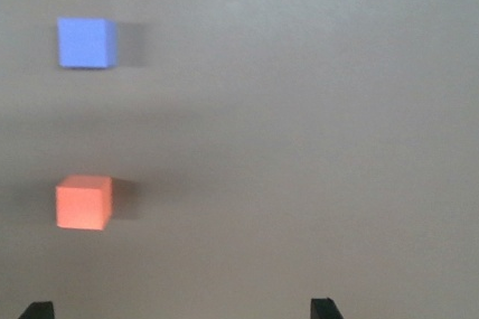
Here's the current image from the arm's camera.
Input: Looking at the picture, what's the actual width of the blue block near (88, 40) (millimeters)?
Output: 71 millimeters.
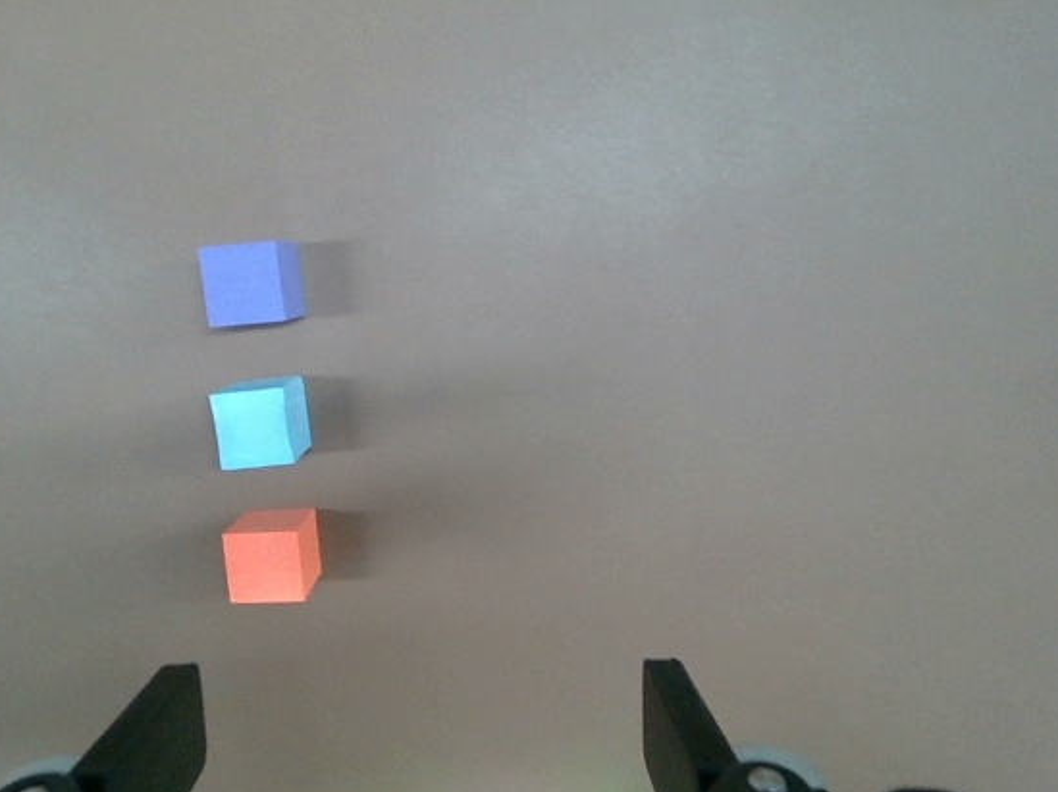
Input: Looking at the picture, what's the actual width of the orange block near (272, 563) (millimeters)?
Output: 75 millimeters.
